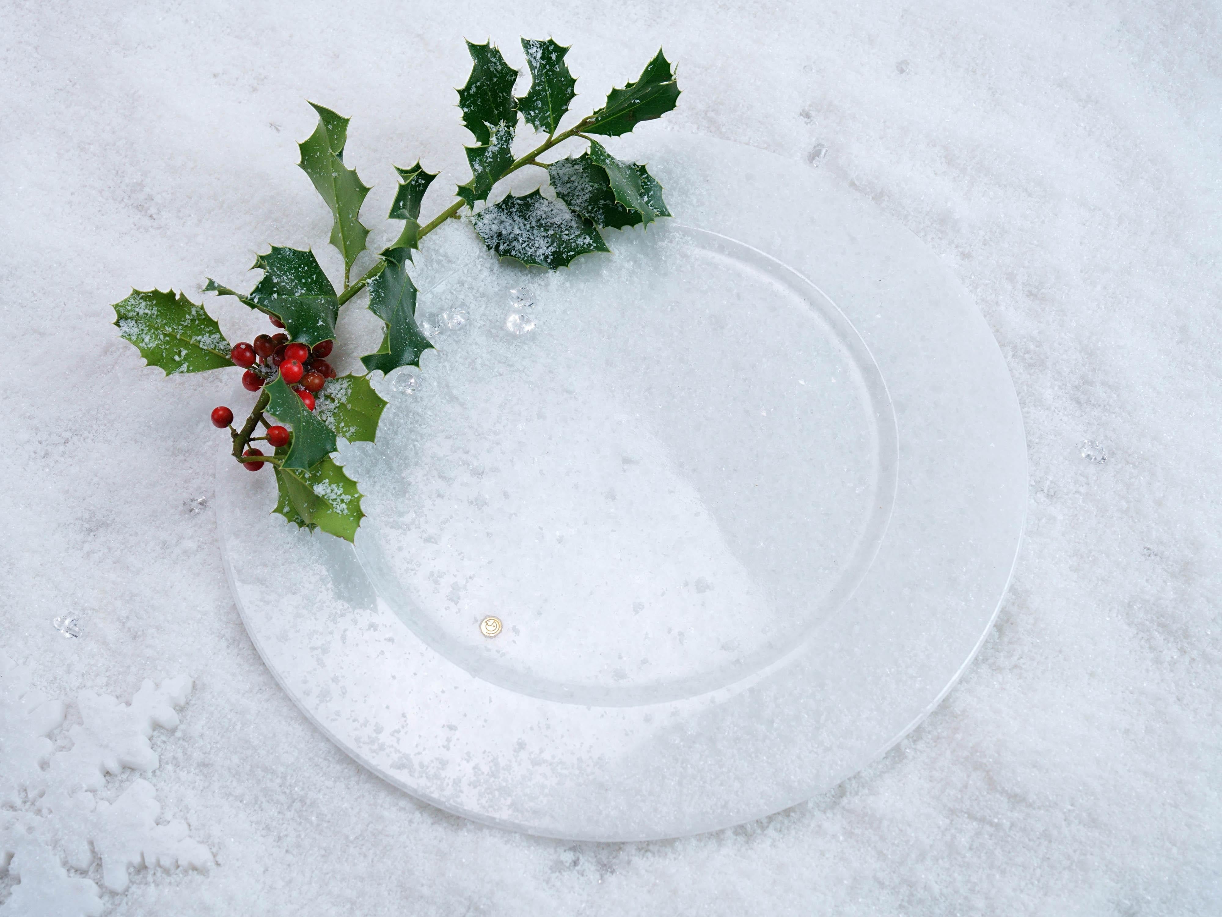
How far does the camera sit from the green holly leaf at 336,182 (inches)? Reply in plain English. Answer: From the viewpoint of this photo, the green holly leaf at 336,182 is 18.9 in away.
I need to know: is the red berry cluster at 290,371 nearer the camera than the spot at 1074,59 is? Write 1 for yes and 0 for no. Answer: 1
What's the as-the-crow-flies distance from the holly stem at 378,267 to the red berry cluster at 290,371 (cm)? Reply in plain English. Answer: Straight-line distance, the holly stem at 378,267 to the red berry cluster at 290,371: 5.8 cm.
